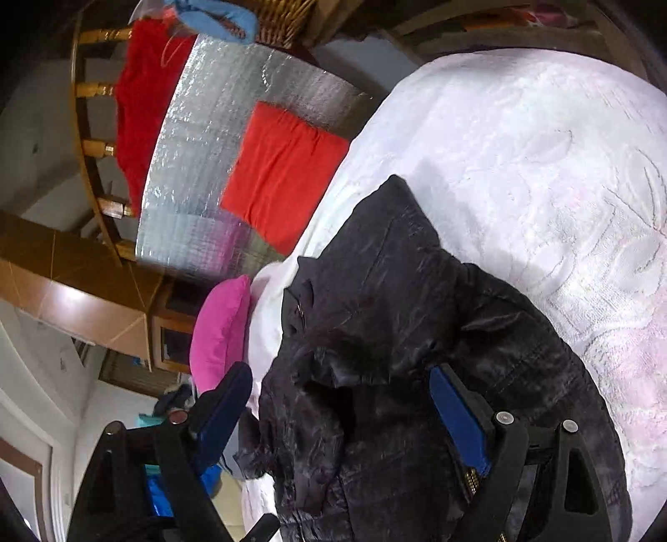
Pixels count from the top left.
The camera sees the spot at pixel 461,192 at a depth of 22.6 cm.
Between the spot at pixel 450,447 and the spot at pixel 495,229, the one that comes first in depth is the spot at pixel 450,447.
From where the picture was taken, the spot at pixel 290,152 is about 63.1 cm away.
Ranking the spot at pixel 441,234 and the spot at pixel 469,411 by depth, the farther comes out as the spot at pixel 441,234.
The distance separating the spot at pixel 495,229 and the spot at pixel 441,234 is roughly 6.5 cm.
From where the picture was taken, the spot at pixel 142,352 is about 96.2 cm away.
The spot at pixel 450,447 lies at a distance from the spot at pixel 290,152 of about 73.1 cm.
